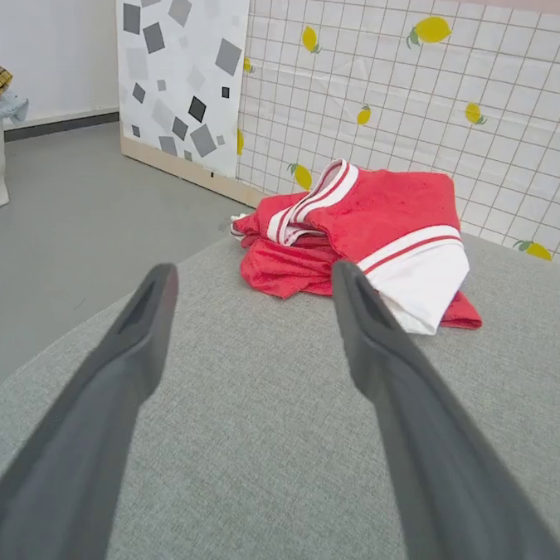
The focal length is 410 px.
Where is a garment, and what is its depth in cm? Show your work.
Position in the image: (375, 218)
Edges: (231, 226), (466, 259)
Size in the image = √((466 − 231)² + (259 − 226)²) = 237 px
Physical size ≈ 21.4 cm
Distance = focal length × physical size / size in the image = 410 × 21.4 / 237 = 37.0 cm
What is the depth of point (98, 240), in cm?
114.1
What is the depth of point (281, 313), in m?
0.327
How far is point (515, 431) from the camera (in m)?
0.240
